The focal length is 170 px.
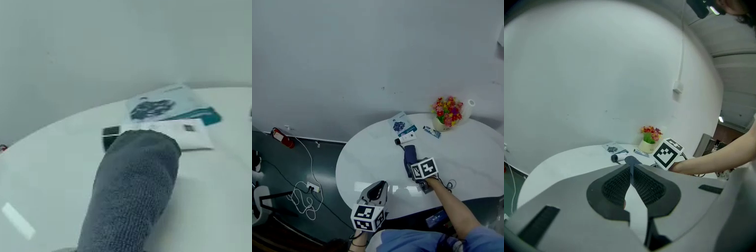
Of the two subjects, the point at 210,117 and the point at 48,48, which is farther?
the point at 48,48

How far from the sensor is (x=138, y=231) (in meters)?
0.073

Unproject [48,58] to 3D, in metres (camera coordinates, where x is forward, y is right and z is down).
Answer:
(0.462, -0.216, -0.204)

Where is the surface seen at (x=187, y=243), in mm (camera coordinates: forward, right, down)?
(104, 49, 85)

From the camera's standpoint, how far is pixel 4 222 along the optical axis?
16.4 cm

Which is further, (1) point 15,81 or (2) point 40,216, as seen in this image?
(1) point 15,81

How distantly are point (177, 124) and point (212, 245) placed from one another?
141mm

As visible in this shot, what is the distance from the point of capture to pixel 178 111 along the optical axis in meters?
0.260

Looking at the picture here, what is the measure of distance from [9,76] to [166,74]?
25.54 inches

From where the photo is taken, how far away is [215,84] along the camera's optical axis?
0.292 metres

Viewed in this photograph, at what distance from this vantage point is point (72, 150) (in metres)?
0.263

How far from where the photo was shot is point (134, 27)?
309mm

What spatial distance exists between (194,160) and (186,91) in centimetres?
17.6

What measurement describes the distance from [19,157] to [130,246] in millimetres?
331

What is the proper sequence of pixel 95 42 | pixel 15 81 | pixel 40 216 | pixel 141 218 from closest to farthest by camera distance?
pixel 141 218
pixel 40 216
pixel 95 42
pixel 15 81

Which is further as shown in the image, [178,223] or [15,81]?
[15,81]

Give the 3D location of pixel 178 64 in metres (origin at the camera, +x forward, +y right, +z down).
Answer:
(0.307, 0.095, -0.112)

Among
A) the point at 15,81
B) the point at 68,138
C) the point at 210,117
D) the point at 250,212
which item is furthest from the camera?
the point at 15,81

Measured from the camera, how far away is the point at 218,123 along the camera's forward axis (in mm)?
216

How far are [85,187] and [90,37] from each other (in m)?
0.325

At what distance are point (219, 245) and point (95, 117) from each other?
295 millimetres

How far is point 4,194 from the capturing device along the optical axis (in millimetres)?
216

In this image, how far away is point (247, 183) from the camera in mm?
134
